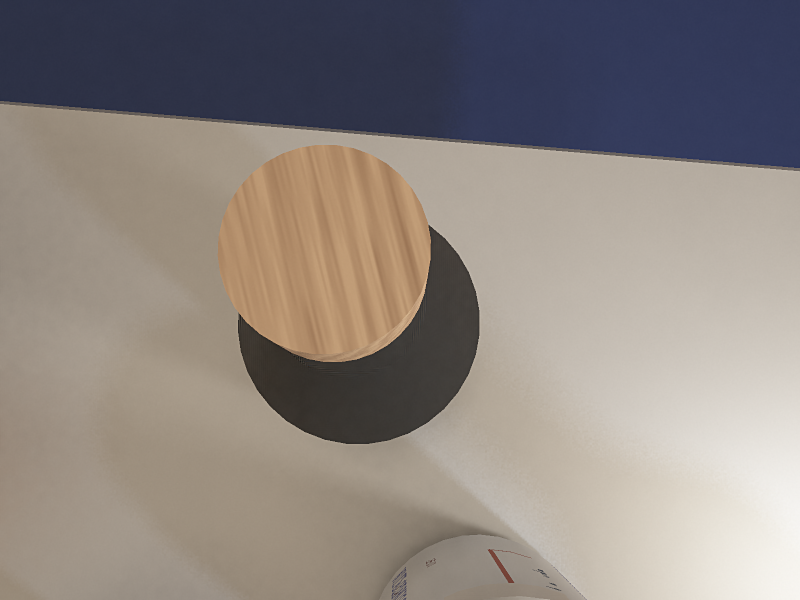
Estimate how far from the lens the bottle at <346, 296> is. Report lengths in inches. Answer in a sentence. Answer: Its depth is about 4.7 inches.
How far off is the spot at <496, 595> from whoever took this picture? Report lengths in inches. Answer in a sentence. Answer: It's about 8.7 inches away.
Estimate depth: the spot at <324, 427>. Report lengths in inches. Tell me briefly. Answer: Looks like 7.9 inches.
